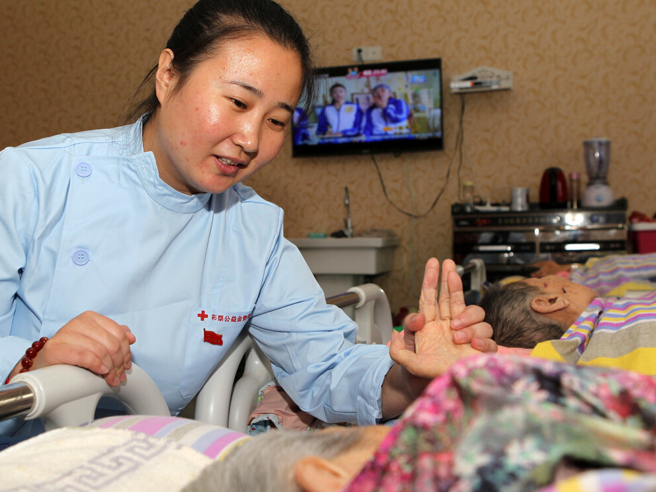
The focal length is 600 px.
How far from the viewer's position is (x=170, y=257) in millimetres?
1135

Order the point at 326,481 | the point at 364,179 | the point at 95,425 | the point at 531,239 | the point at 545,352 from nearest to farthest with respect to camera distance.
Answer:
the point at 326,481
the point at 95,425
the point at 545,352
the point at 531,239
the point at 364,179

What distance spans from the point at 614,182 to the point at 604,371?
168 inches

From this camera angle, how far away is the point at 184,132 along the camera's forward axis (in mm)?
1067

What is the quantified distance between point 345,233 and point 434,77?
128cm

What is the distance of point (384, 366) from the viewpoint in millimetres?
1077

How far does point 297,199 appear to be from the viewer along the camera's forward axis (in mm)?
4791

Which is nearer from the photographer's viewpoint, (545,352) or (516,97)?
(545,352)

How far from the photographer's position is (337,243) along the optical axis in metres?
4.15

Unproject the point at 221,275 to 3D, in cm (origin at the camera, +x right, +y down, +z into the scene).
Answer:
(-22, 6, 120)

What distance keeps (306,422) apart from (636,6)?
4092mm

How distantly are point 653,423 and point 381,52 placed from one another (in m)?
4.46

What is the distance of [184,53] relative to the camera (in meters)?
1.13

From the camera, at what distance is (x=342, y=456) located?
1.82 feet

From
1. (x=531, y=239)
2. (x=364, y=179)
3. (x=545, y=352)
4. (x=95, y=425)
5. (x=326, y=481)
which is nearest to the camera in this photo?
(x=326, y=481)

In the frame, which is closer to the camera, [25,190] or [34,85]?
[25,190]

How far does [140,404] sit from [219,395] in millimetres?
321

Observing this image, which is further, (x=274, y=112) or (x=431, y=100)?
(x=431, y=100)

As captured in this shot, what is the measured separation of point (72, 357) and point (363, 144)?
3847mm

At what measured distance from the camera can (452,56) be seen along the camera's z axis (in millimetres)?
4403

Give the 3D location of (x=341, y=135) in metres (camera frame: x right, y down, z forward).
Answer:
(0.10, -0.83, 4.49)

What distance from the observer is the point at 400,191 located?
459cm

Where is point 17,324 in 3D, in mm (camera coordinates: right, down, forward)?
(-552, 140, 1041)
